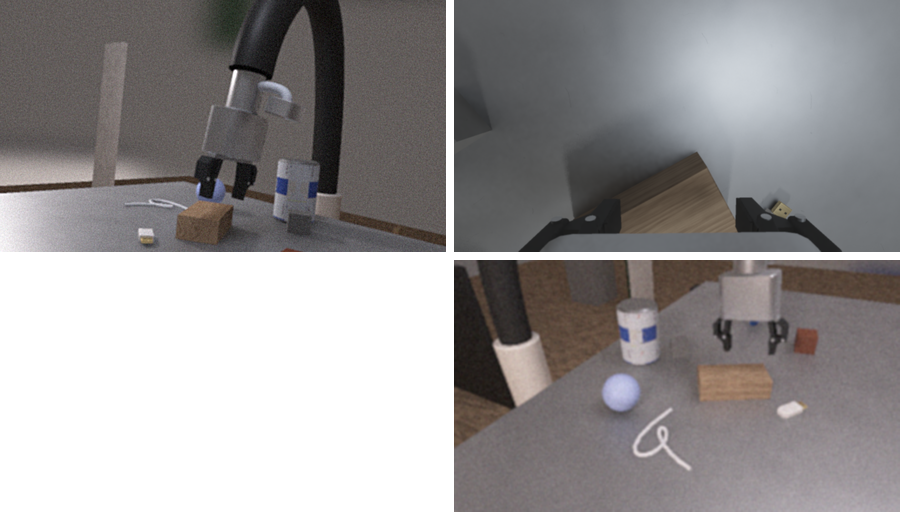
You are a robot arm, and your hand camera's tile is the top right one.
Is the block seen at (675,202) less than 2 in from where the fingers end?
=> Yes.
